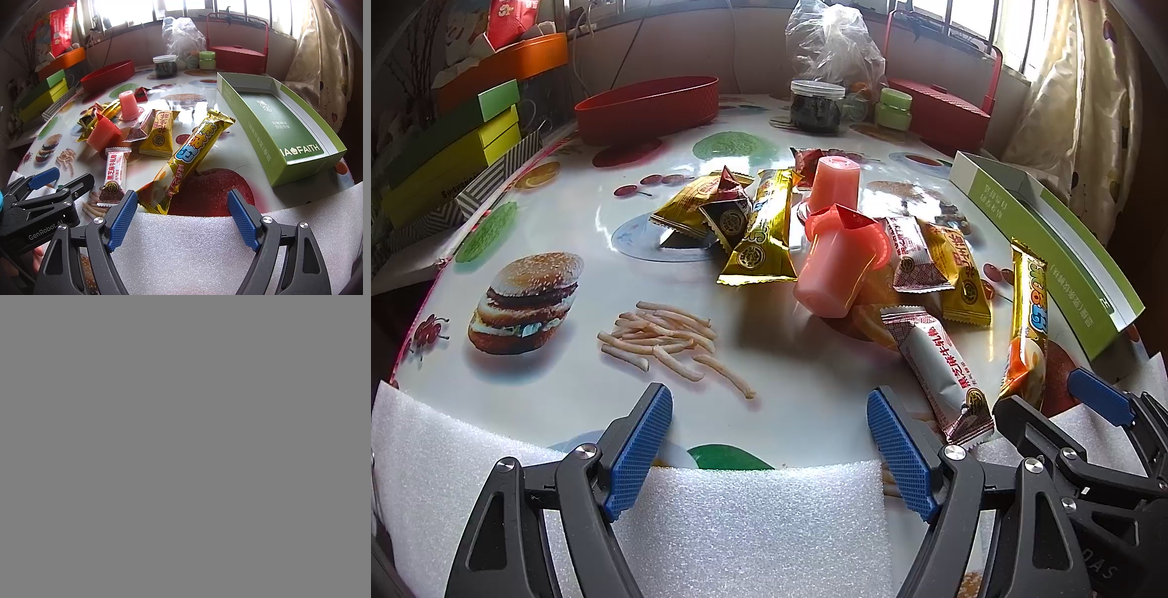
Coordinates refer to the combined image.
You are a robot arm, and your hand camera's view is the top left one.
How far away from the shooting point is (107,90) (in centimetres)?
35.6

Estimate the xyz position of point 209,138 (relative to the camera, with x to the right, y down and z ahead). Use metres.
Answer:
(0.028, -0.016, 0.135)

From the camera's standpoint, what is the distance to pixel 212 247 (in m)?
0.088

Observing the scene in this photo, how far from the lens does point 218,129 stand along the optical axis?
141 mm

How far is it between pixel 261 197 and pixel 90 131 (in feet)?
0.778

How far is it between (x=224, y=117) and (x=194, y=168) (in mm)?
69

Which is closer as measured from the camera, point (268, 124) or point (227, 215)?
point (227, 215)

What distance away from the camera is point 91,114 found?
0.201 metres

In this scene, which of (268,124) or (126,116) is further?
(126,116)

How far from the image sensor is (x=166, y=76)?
14.20 inches

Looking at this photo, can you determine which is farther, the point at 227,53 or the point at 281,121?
the point at 227,53

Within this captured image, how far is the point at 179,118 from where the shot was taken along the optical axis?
0.206m

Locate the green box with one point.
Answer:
(302, 168)

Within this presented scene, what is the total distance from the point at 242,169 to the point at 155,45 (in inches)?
25.85

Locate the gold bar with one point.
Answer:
(193, 156)

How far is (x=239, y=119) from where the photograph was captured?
186 millimetres

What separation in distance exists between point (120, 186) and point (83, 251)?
0.085 metres

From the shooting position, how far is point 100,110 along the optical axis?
0.731 feet

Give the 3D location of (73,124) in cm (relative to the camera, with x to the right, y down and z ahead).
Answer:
(-24.7, -6.7, 24.5)
